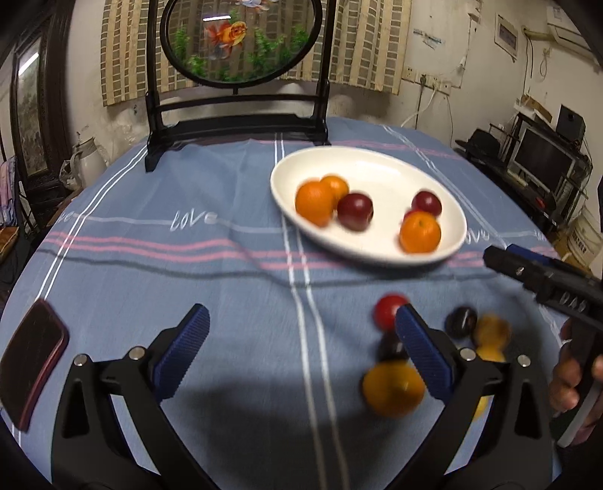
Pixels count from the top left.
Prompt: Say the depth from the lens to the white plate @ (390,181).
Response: 33.7 cm.

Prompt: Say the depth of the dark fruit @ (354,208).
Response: 22.3 cm.

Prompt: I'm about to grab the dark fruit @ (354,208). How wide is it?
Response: 3.7 cm.

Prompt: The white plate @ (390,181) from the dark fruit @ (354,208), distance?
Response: 15.6 cm.

